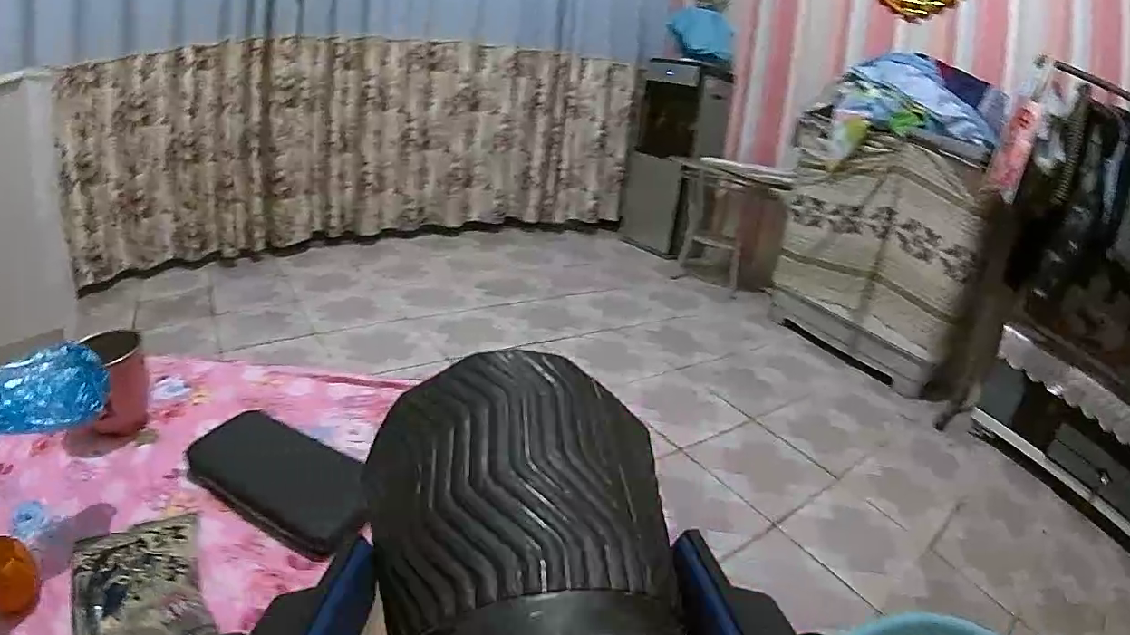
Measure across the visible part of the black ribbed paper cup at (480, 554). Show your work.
Actual size: about 5.8 cm
Opposite edges: (378, 574), (665, 520)
Size in the image = sqrt((665 - 378)^2 + (574 - 520)^2) = 292 px
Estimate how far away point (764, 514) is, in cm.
109.9
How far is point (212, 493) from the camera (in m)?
0.35
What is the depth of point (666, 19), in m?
2.53
